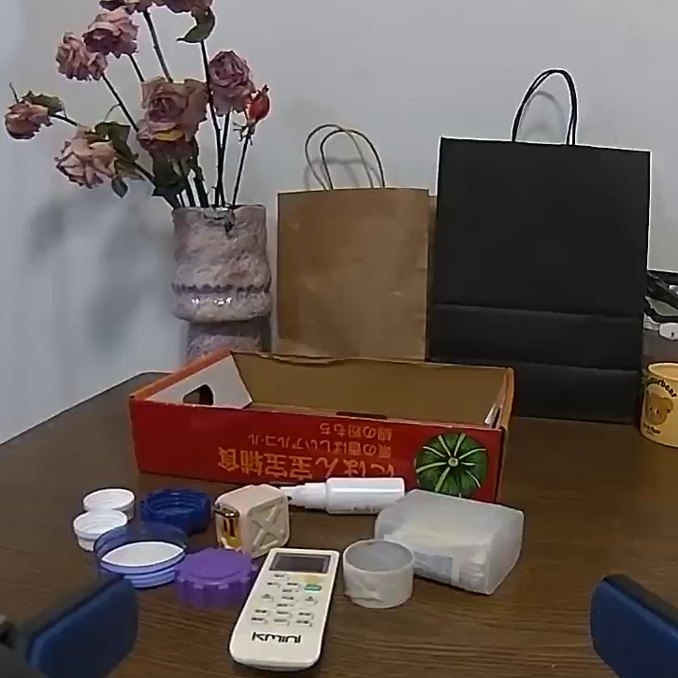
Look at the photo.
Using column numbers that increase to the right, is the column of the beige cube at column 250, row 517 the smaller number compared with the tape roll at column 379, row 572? yes
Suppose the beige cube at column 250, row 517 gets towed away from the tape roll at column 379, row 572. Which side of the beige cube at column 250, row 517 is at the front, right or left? left
